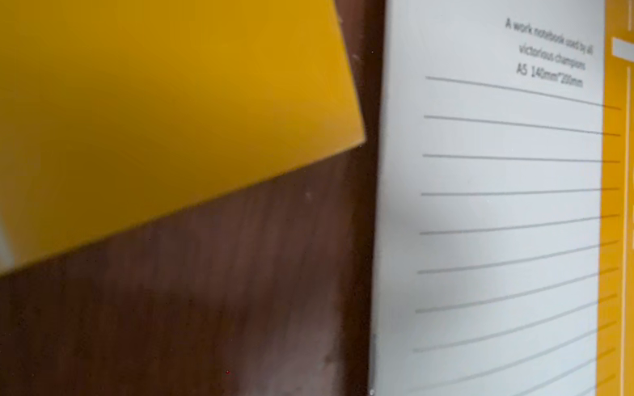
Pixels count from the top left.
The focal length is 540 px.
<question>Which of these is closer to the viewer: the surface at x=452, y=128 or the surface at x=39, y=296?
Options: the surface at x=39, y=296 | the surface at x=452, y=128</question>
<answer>the surface at x=39, y=296</answer>
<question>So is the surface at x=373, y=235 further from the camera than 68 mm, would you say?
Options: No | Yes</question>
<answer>Yes</answer>
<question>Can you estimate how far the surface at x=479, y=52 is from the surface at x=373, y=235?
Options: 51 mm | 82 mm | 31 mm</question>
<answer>51 mm</answer>
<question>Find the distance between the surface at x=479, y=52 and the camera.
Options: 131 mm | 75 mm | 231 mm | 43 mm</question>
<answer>131 mm</answer>
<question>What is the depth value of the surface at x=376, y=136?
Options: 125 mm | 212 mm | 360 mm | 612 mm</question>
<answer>125 mm</answer>
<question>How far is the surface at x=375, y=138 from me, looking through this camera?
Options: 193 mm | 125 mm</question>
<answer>125 mm</answer>
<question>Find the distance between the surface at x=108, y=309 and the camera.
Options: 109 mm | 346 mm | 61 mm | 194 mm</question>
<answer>109 mm</answer>
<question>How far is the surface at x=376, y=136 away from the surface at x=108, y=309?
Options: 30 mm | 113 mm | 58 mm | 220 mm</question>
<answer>58 mm</answer>
